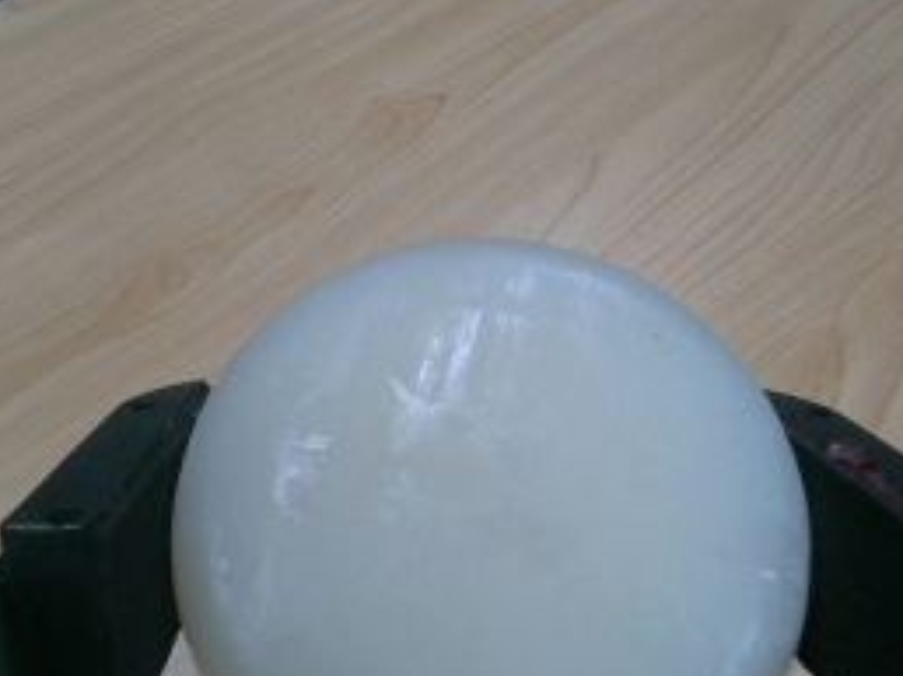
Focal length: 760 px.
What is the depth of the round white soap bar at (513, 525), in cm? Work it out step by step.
Real size ≈ 6.2 cm
Opposite edges: (176, 525), (803, 525)
Size in the image = 803 − 176 = 627 px
Depth = focal length × real size / size in the image = 760 × 6.2 / 627 = 7.5 cm
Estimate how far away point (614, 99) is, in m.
0.287
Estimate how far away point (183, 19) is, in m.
0.316
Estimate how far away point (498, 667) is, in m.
0.066
